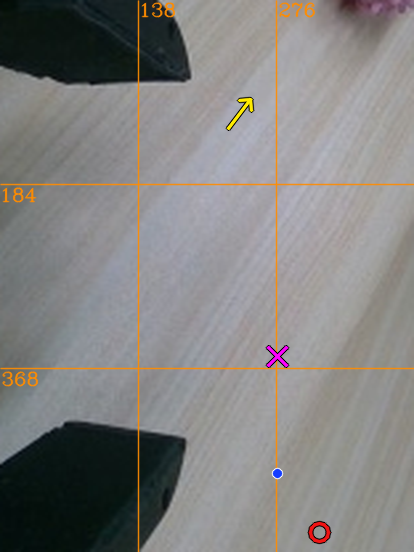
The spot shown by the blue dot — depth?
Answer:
6.4 inches
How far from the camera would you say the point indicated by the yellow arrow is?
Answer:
6.1 inches
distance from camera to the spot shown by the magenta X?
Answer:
6.4 inches
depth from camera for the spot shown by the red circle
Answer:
6.7 inches
